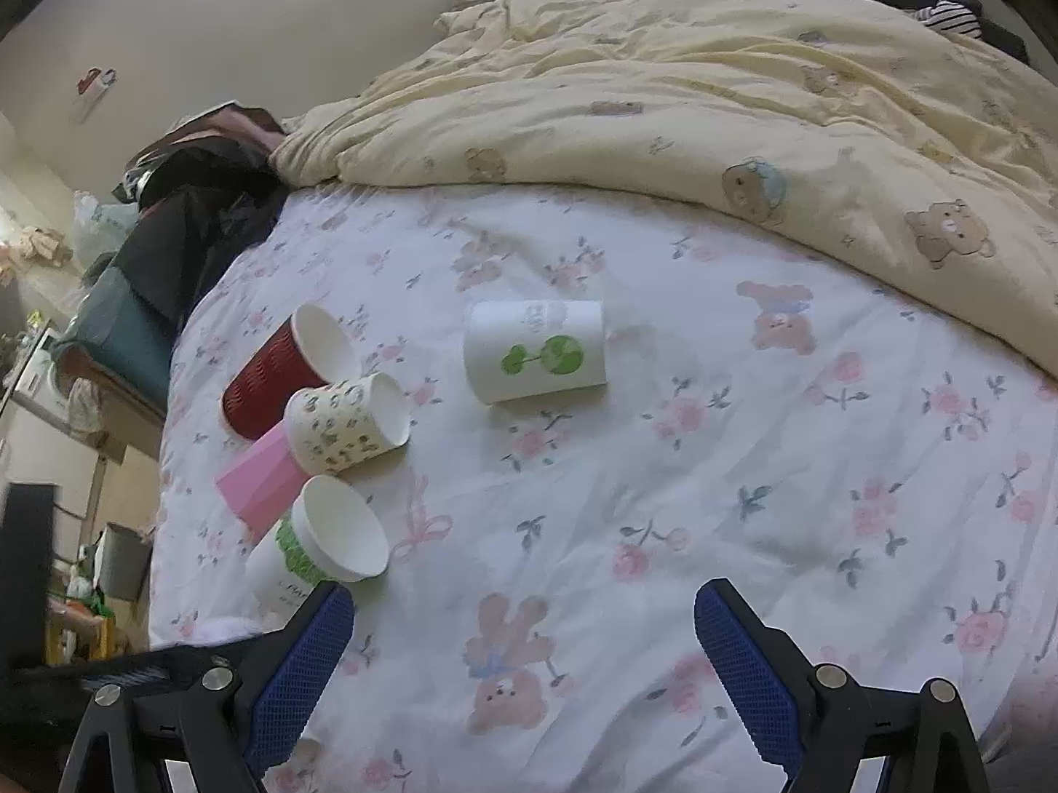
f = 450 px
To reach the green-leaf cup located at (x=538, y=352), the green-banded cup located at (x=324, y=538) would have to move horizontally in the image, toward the right.
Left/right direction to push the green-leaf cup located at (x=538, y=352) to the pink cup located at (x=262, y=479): left.
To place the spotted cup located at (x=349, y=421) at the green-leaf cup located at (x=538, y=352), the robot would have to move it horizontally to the right in the image.
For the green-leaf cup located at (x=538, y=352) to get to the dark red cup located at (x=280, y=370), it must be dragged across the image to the left.
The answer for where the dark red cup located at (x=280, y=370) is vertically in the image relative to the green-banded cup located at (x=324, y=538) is up.
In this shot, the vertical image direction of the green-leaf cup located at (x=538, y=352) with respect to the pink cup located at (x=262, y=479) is up.
